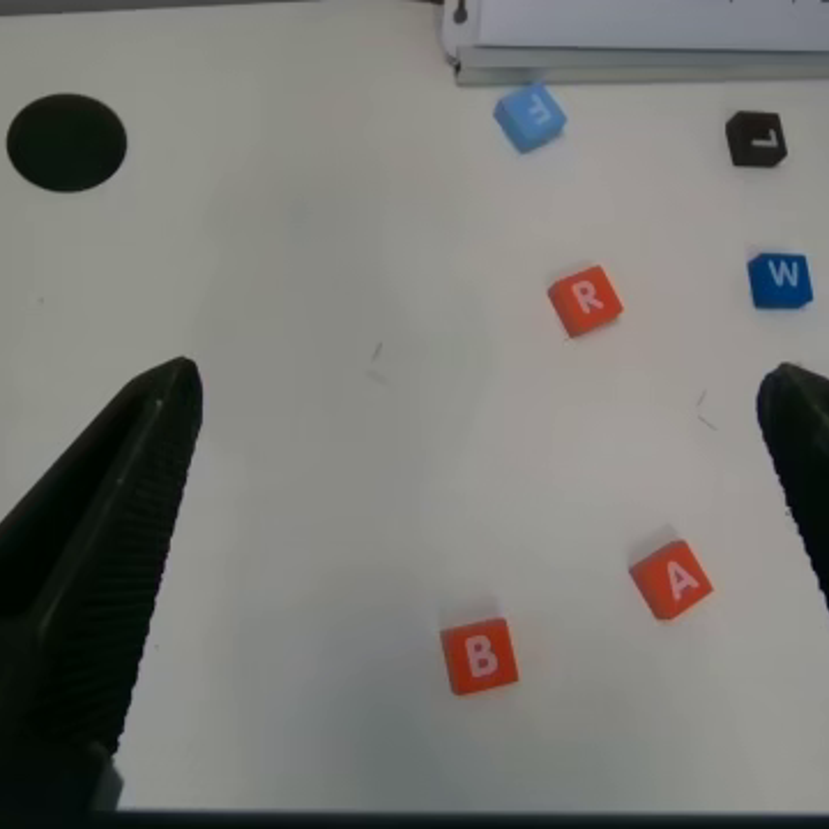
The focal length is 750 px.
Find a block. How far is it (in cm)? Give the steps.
Location: (473, 643)
Endpoints: (473, 625), (487, 690)
Apparent size = sqrt((487 - 473)^2 + (690 - 625)^2) = 66 px
Actual size: about 3.0 cm
Depth = focal length * actual size / apparent size = 750 * 3.0 / 66 = 34.1 cm
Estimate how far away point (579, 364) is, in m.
0.409
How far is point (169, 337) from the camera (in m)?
0.369
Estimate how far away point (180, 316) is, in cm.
37.3
